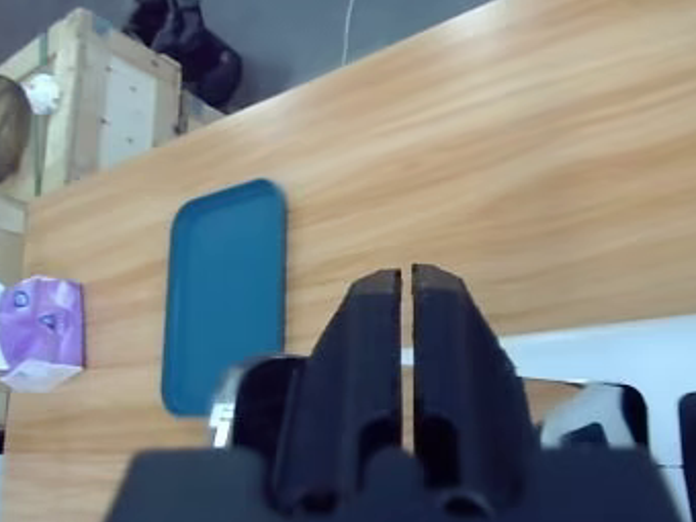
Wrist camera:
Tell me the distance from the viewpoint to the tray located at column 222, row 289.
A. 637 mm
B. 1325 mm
A.
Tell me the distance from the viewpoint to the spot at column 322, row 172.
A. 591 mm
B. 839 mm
A.
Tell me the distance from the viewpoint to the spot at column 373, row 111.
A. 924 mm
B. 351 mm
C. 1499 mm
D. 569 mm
D.
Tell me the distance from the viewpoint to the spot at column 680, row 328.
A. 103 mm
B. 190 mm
B.
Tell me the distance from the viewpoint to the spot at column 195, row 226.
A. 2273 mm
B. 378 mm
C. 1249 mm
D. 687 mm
D.
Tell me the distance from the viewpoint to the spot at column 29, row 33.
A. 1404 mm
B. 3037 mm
B.
